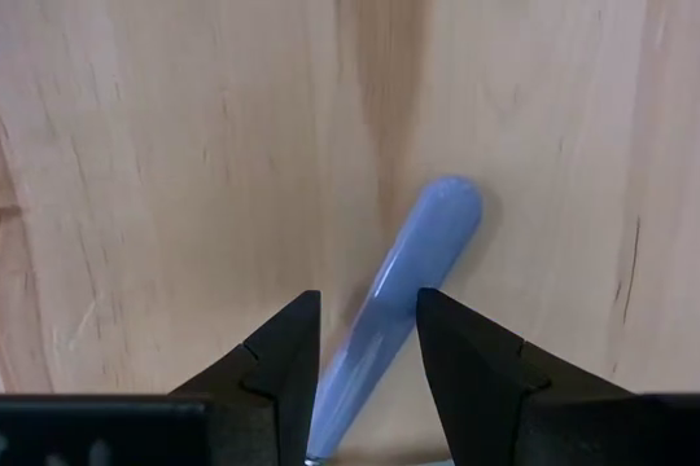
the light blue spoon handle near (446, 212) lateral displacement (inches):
0.8 right
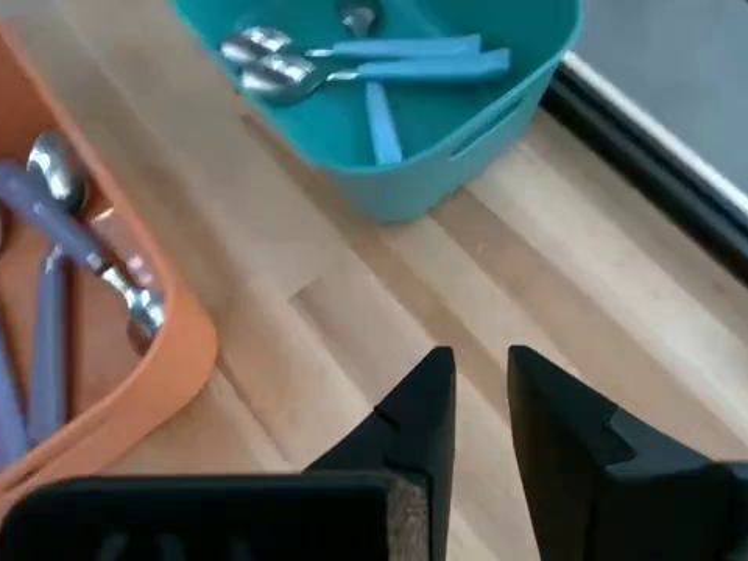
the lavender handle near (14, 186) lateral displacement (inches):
9.2 left
